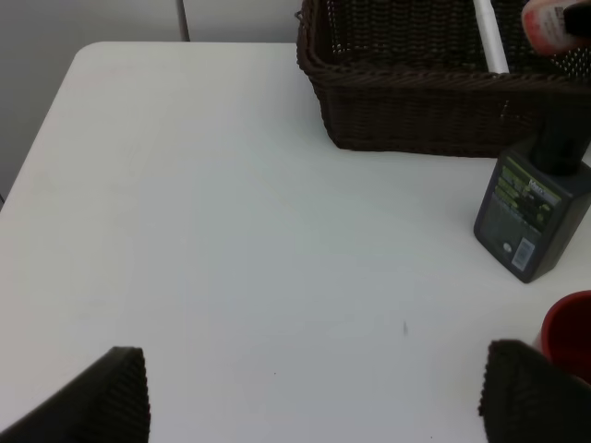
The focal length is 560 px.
Operator: I need the distance between the fingertips and the deep dark brown wicker basket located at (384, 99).
(1) 16 inches
(2) 9 inches
Robot: (1)
Operator: Fingertips to the red round cup, what's the distance?
(1) 12 inches
(2) 7 inches
Robot: (1)
Operator: What lateral offset do the fingertips have to make up to be aligned with the bottle located at (536, 202)?
(1) right 7 inches
(2) left 7 inches
Robot: (1)
Operator: tcp to the bottle located at (536, 202) along the approach axis, how far
(1) 22 inches
(2) 11 inches
(3) 44 inches
(4) 90 inches
Robot: (2)
